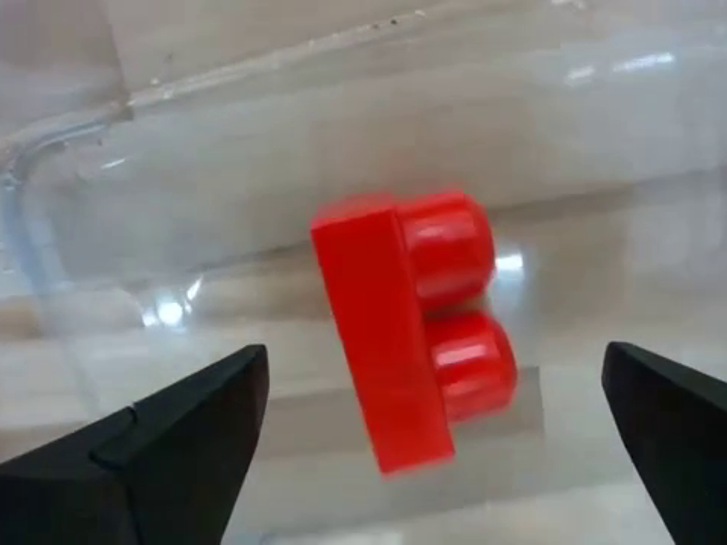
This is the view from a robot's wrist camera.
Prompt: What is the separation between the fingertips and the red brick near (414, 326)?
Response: 1.2 centimeters

